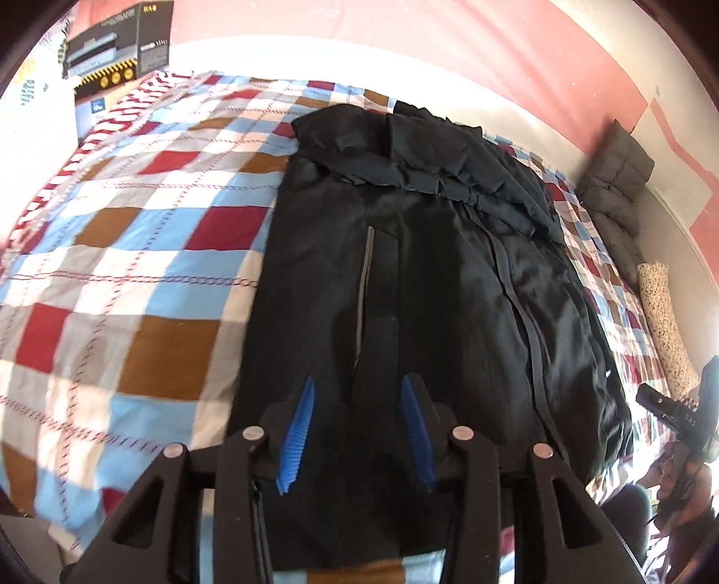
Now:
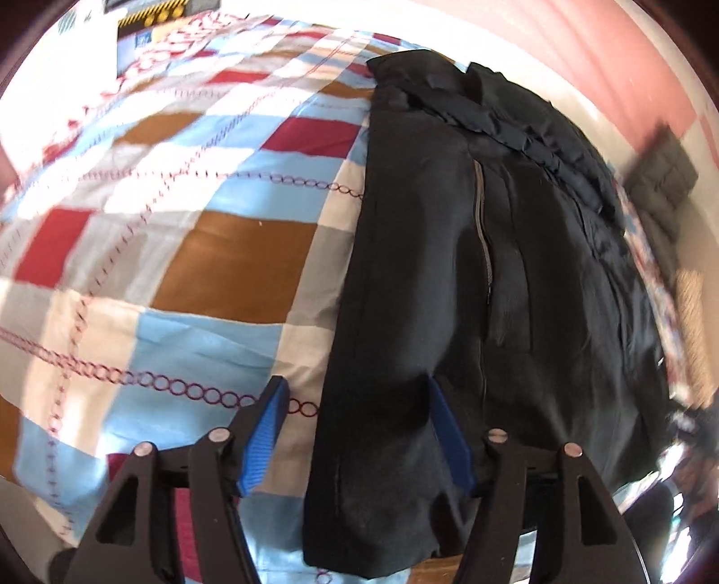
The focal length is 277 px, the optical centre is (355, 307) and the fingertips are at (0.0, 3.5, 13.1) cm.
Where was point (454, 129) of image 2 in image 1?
[358, 191]
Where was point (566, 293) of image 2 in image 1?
[444, 352]
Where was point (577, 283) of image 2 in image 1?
[458, 339]
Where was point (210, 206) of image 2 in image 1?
[147, 311]
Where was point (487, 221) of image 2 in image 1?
[368, 293]
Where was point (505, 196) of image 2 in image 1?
[394, 260]
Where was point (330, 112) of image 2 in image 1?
[244, 197]
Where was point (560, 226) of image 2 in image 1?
[453, 278]
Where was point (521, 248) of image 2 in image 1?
[401, 313]
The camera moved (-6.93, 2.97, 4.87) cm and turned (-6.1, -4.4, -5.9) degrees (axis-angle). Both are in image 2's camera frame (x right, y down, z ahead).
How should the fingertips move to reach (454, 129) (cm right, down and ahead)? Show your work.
Same point in image 1: (358, 191)
Lens distortion: too large to triangulate
Estimated depth ≈ 22.7 cm
Right of the camera ≈ 10.1 cm
Down from the camera ≈ -18.3 cm
From the fingertips = (right, down, depth) - fingertips = (10.1, -18.3, 22.7) - (0.0, 3.5, 13.1) = (10.1, -21.8, 9.6) cm
If I closed now, would that point be between the fingertips? no
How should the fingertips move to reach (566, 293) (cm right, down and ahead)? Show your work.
Same point in image 1: (444, 352)
Lens distortion: too large to triangulate
Estimated depth ≈ 15.9 cm
Right of the camera ≈ 15.4 cm
Down from the camera ≈ -1.1 cm
From the fingertips = (right, down, depth) - fingertips = (15.4, -1.1, 15.9) - (0.0, 3.5, 13.1) = (15.4, -4.6, 2.8) cm
If I closed now, would that point be between the fingertips? no
